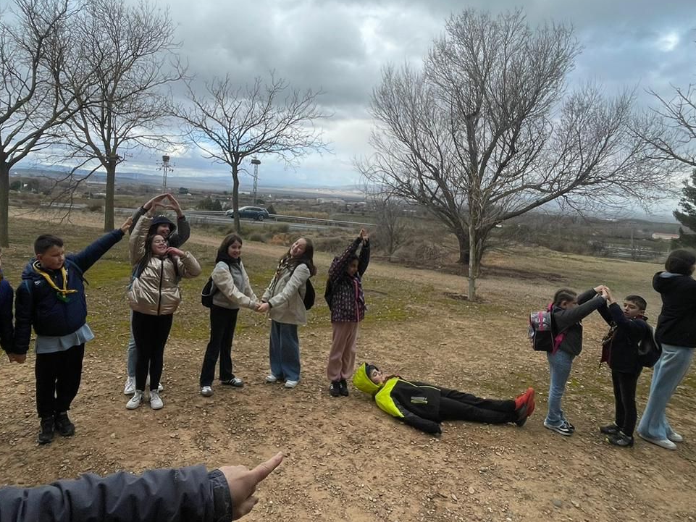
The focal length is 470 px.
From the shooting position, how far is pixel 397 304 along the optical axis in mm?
10888

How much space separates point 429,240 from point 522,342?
1463 centimetres

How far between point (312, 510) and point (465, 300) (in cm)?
957

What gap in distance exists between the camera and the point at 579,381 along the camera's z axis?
6.67 meters

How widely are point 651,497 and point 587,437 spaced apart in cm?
87

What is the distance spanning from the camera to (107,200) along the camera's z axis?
1486 centimetres

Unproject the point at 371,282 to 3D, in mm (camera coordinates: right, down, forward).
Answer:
(619, 524, 13668)

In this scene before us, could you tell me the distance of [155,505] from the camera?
1.45m

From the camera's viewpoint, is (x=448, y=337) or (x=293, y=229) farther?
(x=293, y=229)

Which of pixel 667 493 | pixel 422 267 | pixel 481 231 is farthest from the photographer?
pixel 422 267

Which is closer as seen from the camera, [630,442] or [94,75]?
[630,442]

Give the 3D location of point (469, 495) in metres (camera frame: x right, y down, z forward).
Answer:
(0.88, 1.70, 3.82)

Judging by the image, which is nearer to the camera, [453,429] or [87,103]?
[453,429]

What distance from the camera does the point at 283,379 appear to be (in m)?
5.61

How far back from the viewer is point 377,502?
3.63 metres

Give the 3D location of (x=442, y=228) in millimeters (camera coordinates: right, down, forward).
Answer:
(4386, -1687, 22684)

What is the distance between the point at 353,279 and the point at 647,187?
12580 millimetres

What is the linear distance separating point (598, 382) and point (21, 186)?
166ft

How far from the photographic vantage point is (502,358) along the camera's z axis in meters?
7.57

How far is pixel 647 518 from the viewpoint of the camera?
3800 millimetres

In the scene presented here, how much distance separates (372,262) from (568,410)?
15069 millimetres

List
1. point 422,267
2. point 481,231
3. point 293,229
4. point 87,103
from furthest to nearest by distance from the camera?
point 293,229 > point 422,267 > point 481,231 > point 87,103

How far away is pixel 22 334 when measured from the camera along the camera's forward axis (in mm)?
3618
